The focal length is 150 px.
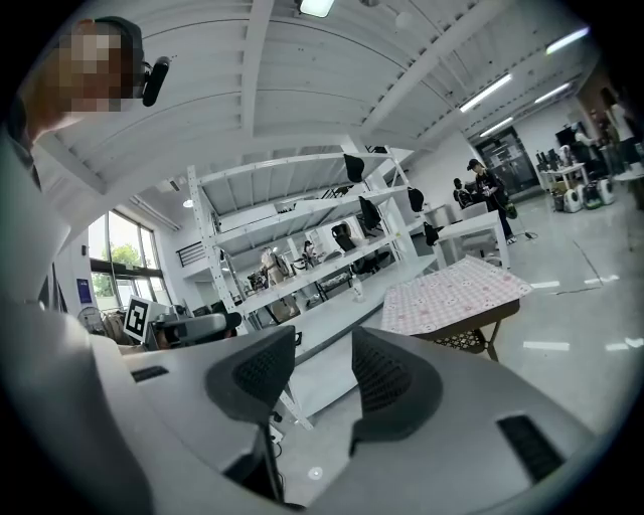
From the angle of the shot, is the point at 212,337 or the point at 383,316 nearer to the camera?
the point at 212,337

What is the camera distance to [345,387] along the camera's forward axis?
3.008 ft

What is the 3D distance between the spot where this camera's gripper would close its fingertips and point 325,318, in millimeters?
1125

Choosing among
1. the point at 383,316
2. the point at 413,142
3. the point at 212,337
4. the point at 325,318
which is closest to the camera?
the point at 212,337

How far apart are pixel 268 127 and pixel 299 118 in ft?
1.477

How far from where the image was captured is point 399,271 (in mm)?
1537

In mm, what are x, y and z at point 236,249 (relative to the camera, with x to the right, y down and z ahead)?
(-767, -50, 1237)

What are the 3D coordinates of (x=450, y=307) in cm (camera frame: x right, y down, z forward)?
(59.1, 24.2, 57.0)

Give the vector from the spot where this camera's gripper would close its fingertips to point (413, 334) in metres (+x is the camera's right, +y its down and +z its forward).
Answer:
(0.383, 0.279, 0.438)

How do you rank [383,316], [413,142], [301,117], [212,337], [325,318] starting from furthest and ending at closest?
1. [413,142]
2. [301,117]
3. [325,318]
4. [383,316]
5. [212,337]

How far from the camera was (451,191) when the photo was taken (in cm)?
337.8

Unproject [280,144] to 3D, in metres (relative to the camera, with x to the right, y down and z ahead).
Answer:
(-0.544, -1.394, 1.615)

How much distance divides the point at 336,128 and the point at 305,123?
0.502 meters

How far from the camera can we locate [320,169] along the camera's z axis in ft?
4.330

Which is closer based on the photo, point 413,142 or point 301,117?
point 301,117

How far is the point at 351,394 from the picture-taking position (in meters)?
0.874

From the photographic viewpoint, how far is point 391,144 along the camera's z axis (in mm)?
2544

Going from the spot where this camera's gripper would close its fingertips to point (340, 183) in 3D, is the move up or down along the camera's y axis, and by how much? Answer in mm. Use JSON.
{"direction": "up", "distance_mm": 990}

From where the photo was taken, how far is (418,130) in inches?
98.94

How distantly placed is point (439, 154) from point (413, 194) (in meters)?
3.754

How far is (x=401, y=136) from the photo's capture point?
2.636 meters

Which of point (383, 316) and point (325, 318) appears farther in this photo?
point (325, 318)

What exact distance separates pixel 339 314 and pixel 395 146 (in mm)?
3473

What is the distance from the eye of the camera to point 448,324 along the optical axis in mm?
483

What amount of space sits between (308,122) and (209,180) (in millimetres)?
1766

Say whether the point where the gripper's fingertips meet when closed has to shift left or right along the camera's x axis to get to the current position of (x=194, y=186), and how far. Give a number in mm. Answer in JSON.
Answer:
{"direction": "left", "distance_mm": 793}

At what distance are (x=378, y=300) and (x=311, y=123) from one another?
7.837 feet
